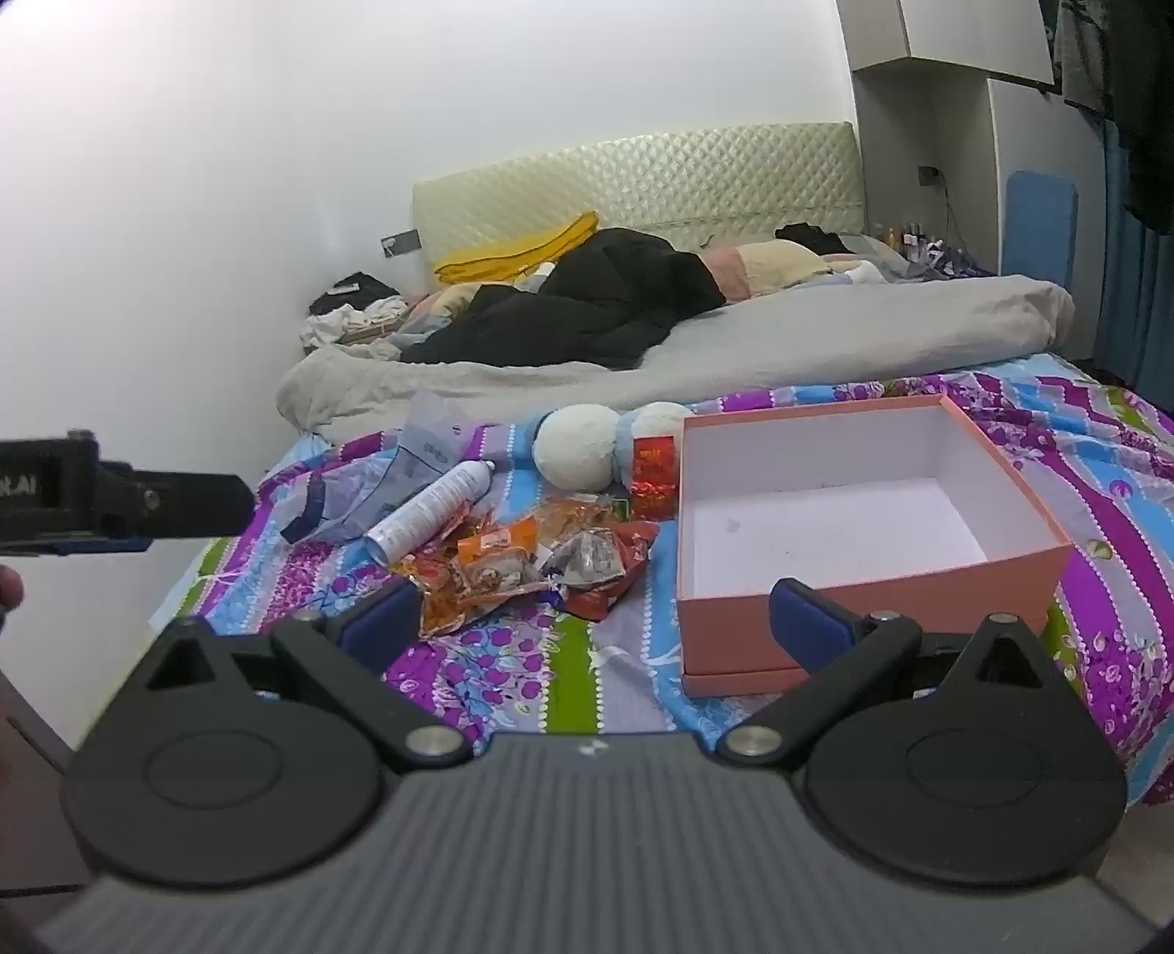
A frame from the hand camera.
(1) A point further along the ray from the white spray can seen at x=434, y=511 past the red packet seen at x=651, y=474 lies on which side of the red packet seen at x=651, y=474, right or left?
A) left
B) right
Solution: B) right
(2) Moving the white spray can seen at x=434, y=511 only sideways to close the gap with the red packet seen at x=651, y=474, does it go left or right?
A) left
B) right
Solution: B) right
